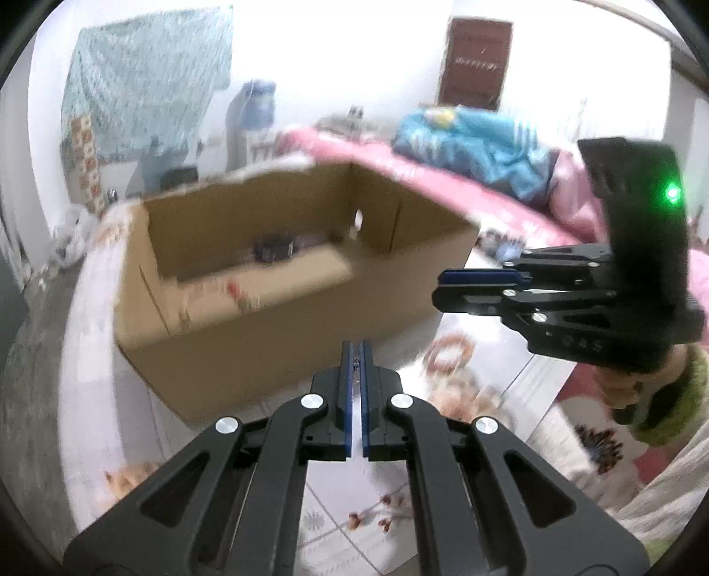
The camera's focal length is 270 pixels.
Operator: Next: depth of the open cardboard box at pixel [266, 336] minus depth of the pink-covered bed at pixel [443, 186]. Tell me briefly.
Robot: Depth difference is -16.6 inches.
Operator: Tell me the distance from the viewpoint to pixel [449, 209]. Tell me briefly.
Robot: 10.4 inches or so.
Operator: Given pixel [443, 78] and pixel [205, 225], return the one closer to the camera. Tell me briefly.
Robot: Pixel [205, 225], it seems.
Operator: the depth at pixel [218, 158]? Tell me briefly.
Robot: It's roughly 69.2 inches from the lens.
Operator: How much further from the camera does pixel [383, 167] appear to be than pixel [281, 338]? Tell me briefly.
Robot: Roughly 17.7 inches.
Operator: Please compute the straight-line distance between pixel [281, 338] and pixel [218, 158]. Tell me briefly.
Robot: approx 84.3 inches
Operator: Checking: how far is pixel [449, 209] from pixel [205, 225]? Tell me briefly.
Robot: The distance is about 11.1 inches.
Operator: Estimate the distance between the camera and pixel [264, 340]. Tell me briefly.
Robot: I'd say 6.0 inches.
